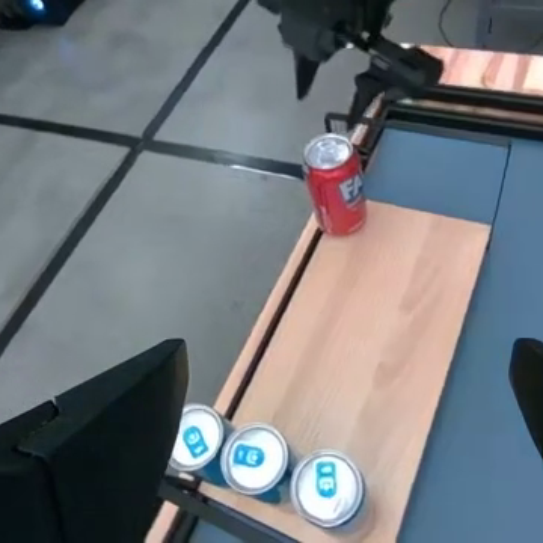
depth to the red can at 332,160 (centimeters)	53.3
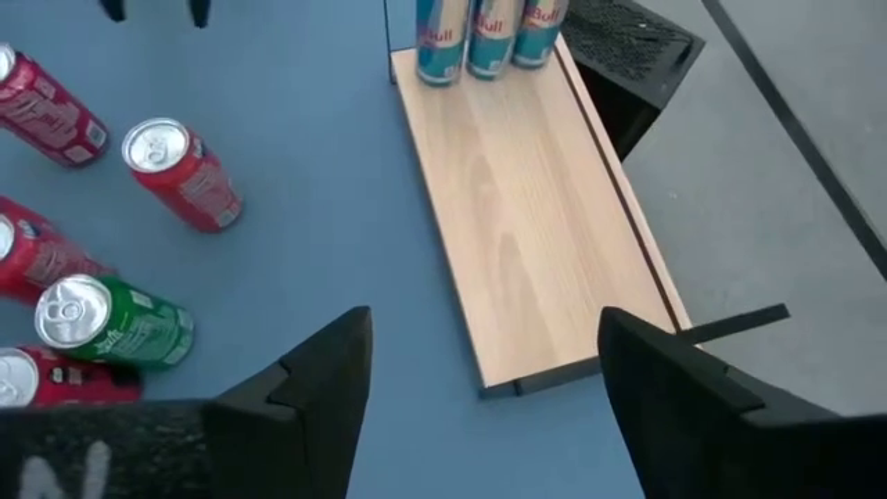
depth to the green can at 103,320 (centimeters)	32.5
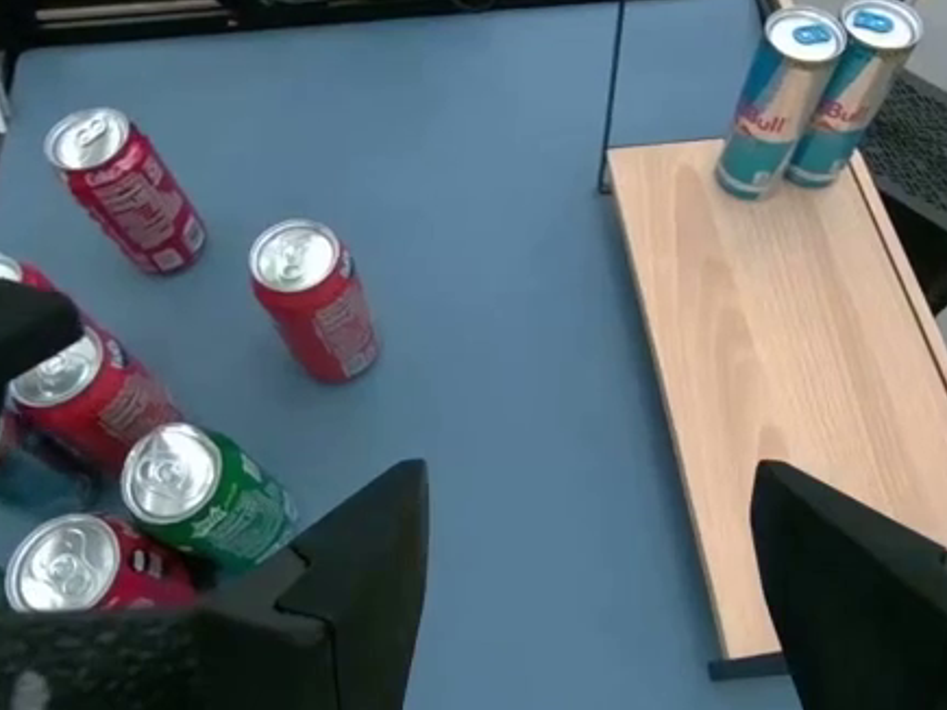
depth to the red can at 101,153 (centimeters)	46.3
